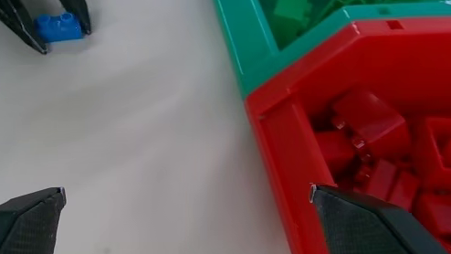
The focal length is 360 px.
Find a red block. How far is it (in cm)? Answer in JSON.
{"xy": [377, 127], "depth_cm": 16.9}
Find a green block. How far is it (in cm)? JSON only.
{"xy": [290, 17], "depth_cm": 22.5}
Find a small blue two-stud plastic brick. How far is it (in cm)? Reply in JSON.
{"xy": [61, 27], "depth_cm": 24.7}
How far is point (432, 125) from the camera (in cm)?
17.4
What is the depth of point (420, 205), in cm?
16.5
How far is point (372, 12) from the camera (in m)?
0.162
